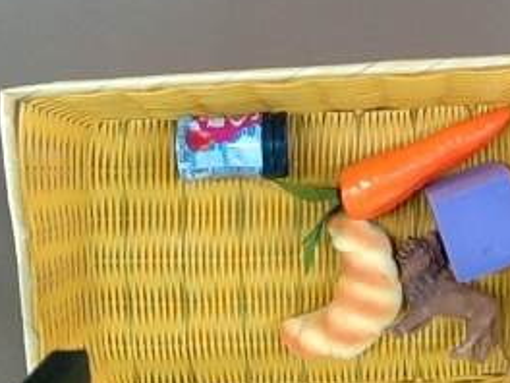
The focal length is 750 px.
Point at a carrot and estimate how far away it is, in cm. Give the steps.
Position in the image: (387, 178)
Opposite edges: (342, 200), (498, 133)
Size in the image = √((498 − 342)² + (200 − 133)²) = 170 px
Real size ≈ 12.3 cm
Distance = focal length × real size / size in the image = 750 × 12.3 / 170 = 54.3 cm
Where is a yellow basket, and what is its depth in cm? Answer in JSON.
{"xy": [163, 275], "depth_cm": 57.6}
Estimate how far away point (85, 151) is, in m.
0.56
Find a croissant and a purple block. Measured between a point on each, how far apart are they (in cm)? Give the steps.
Croissant: pixel (344, 327), depth ≈ 55.0 cm
Purple block: pixel (476, 204), depth ≈ 52.6 cm
Gap across the image ≈ 13.3 cm
Depth gap = 55.0 − 52.6 = 2.4 cm
Distance = √(gap across the image² + depth gap²) = √(13.3² + 2.4²) = 13.5 cm
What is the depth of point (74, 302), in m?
0.56
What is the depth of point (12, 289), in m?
0.58
